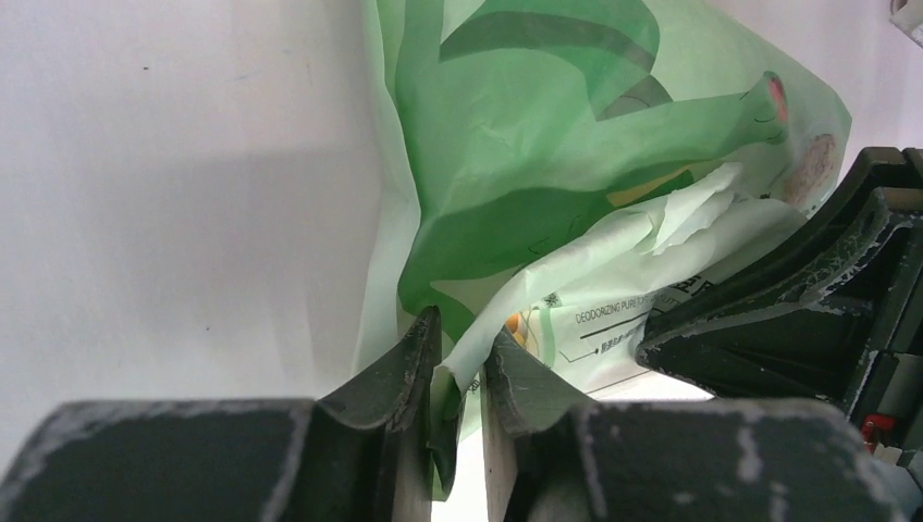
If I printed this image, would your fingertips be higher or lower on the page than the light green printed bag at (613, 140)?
Lower
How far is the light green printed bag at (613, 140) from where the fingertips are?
About 3 inches
